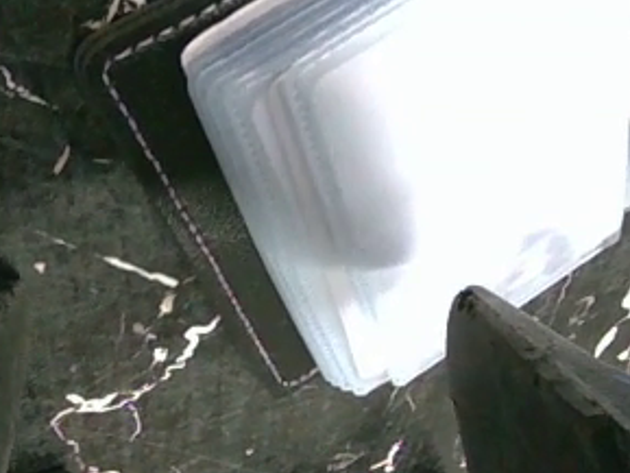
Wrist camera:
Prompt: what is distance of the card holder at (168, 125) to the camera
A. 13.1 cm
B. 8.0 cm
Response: A

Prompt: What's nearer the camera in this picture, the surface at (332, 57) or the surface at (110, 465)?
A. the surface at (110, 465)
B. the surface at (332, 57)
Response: B

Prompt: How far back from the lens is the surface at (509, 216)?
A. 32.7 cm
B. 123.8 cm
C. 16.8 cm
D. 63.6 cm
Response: C

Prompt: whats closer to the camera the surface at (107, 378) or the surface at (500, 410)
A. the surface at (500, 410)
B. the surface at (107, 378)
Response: A

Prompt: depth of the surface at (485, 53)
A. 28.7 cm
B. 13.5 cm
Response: B

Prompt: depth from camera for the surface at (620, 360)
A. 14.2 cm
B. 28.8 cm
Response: B

